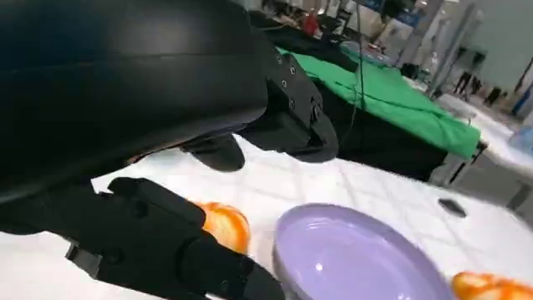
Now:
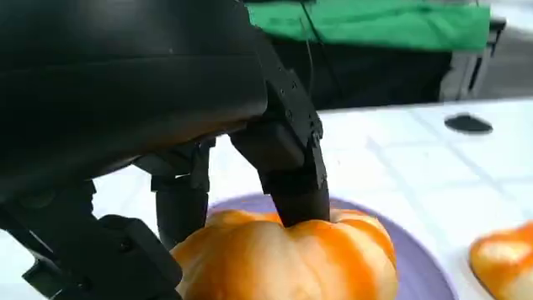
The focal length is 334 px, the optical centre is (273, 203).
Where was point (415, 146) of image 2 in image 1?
[420, 209]
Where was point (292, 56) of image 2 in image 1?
[340, 111]
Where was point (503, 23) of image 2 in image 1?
[486, 145]
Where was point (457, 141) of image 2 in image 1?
[445, 216]
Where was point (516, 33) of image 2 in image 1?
[490, 155]
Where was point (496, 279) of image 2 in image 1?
[467, 294]
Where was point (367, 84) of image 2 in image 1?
[383, 152]
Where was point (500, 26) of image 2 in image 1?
[483, 147]
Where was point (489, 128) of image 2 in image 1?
[465, 214]
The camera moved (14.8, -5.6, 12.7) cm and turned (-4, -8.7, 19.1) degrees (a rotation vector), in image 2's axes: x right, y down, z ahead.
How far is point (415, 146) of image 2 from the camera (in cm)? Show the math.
In image 1: (420, 209)
Lens distortion: small
Corrected for the turn = (420, 209) rotated by (4, 8.7, -19.1) degrees = (475, 124)
Parallax in x = 475 − 415 = 60 px
Pixels from centre = 475 − 273 = 202 px
Depth = (focal length × move right − pixels from centre × move ahead) / parallax = (334 × 14.8 − 202 × 12.7) / 60 = (4943.2 − 2565.4) / 60 = 2377.8 / 60 = 39.6 cm
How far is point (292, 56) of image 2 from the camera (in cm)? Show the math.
In image 1: (340, 111)
Lens distortion: small
Corrected for the turn = (340, 111) rotated by (4, 8.7, -19.1) degrees = (356, 55)
Parallax in x = 356 − 292 = 64 px
Pixels from centre = 356 − 273 = 83 px
Depth = (focal length × move right − pixels from centre × move ahead) / parallax = (334 × 14.8 − 83 × 12.7) / 64 = (4943.2 − 1054.1) / 64 = 3889.1 / 64 = 60.8 cm
